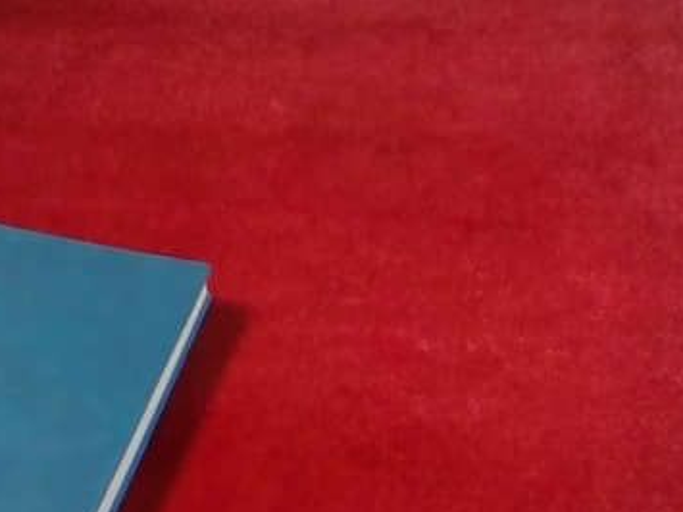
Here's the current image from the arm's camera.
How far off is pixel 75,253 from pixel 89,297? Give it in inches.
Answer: 1.0 inches or so.
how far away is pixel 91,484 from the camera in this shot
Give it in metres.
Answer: I'd estimate 0.397 metres.
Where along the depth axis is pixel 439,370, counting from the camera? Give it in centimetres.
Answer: 45.6 centimetres or so.
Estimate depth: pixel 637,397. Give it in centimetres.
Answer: 44.7 centimetres, roughly.
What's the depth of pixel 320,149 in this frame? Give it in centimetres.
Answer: It's 54.6 centimetres away.
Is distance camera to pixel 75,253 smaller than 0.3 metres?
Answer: Nope.
